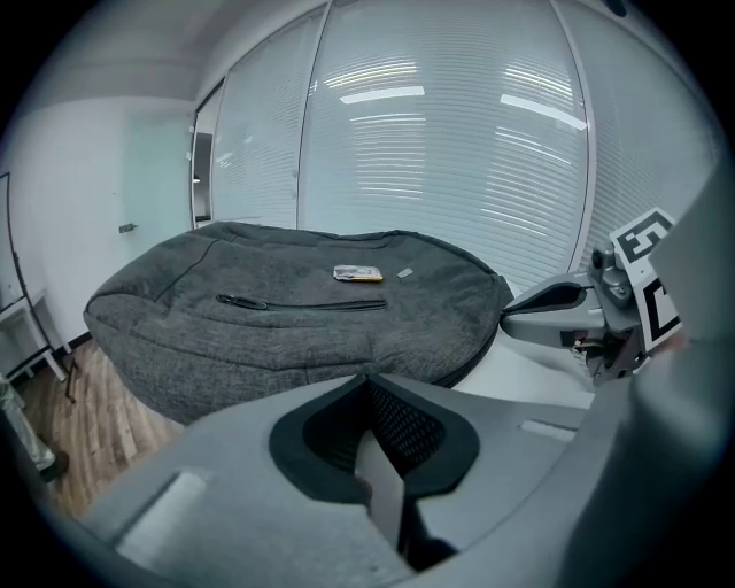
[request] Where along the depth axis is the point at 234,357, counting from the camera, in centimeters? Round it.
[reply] Around 8 cm
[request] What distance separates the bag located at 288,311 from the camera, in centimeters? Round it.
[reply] Around 14 cm
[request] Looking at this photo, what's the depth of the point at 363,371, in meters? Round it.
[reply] Around 0.11 m
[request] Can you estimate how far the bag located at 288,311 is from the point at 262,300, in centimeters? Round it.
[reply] Around 3 cm
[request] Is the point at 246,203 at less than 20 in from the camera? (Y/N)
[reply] N
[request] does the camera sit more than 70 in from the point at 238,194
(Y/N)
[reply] N
